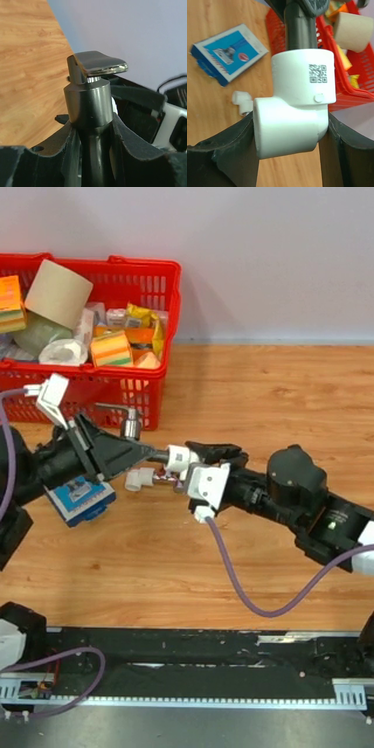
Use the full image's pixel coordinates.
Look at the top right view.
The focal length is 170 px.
The depth of the white elbow at pixel (x=295, y=111) is 3.9 inches.
The depth of the spot at pixel (x=369, y=124) is 23.5 inches.
The depth of the blue-and-white box at pixel (x=228, y=52) is 17.1 inches.
The depth of the spot at pixel (x=320, y=86) is 3.8 inches.
The depth of the spot at pixel (x=193, y=59) is 15.8 inches.
